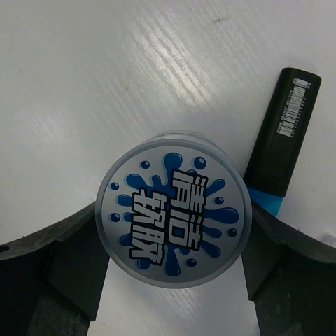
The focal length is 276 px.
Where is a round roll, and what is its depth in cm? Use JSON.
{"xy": [167, 185], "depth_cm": 10.2}
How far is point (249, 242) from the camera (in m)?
0.113
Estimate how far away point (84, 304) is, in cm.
10.1
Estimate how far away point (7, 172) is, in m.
0.179
